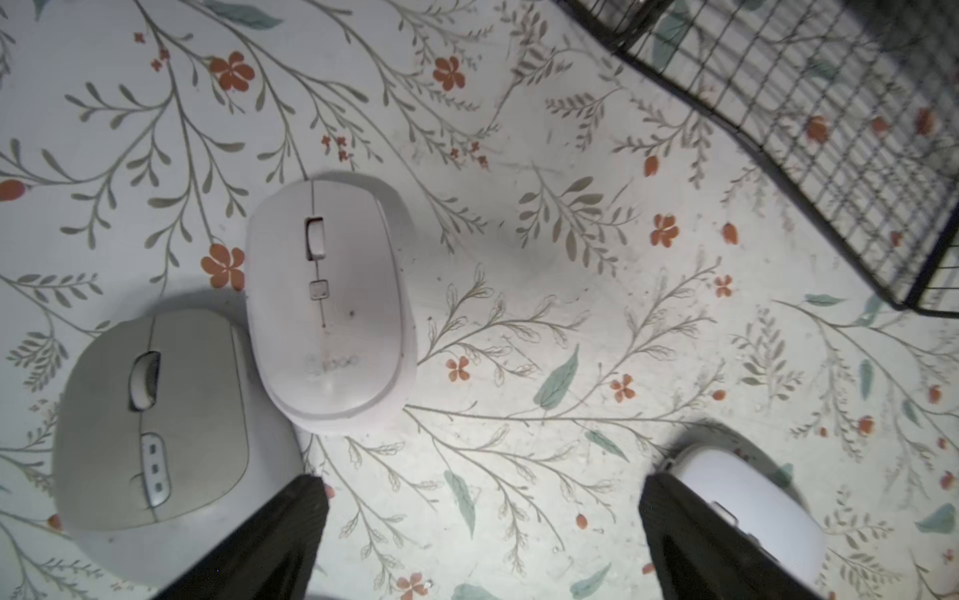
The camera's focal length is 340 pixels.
Prompt: Does the extended centerline of the gripper come within 0.03 meters of the white mouse at (327,305)? Write 1 for yes and 0 for no.
Response: 0

